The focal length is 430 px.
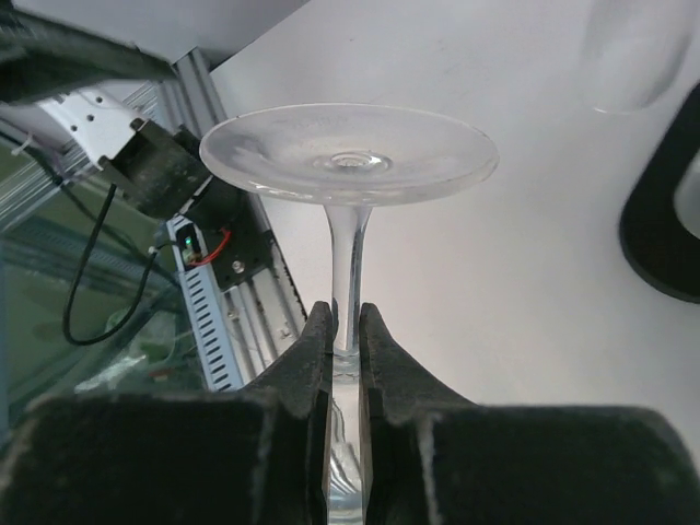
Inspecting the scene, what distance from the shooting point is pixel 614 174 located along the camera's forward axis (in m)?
0.38

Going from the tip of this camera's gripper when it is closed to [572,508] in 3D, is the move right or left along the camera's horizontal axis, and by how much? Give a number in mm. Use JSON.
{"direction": "right", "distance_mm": 17}

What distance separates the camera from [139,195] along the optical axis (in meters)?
0.40

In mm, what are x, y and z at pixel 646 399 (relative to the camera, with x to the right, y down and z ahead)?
(220, 103, 316)

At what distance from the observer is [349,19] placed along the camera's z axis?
559 millimetres

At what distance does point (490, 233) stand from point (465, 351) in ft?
0.37

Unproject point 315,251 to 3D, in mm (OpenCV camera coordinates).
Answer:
(-41, -12, 460)

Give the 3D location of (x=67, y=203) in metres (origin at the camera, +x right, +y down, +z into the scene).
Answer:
(-0.510, -0.104, 0.753)

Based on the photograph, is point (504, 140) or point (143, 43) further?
point (143, 43)

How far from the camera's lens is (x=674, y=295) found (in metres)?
0.33

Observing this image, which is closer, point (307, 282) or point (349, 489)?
point (349, 489)

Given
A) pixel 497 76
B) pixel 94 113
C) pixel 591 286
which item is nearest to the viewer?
pixel 591 286

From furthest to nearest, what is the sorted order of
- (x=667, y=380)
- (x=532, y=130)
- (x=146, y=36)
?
(x=146, y=36) > (x=532, y=130) > (x=667, y=380)

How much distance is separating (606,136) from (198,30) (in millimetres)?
578

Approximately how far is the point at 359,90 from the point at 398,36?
0.08m

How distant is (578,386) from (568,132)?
0.23 m

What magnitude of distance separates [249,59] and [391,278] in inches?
15.75

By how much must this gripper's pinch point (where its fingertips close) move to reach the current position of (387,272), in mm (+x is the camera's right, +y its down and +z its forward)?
(36, -6, 273)

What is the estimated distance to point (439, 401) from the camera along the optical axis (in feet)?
0.23

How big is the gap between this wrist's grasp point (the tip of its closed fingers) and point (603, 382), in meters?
0.28

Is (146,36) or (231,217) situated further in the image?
(146,36)

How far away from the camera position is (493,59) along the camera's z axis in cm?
46.0

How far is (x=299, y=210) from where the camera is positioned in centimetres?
48.6

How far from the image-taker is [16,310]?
0.84m

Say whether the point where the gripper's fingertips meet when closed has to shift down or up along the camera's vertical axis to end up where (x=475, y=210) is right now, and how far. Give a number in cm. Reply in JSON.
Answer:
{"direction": "up", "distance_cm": 6.7}

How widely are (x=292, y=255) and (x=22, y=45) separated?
1.171ft

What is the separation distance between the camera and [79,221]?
2.714ft
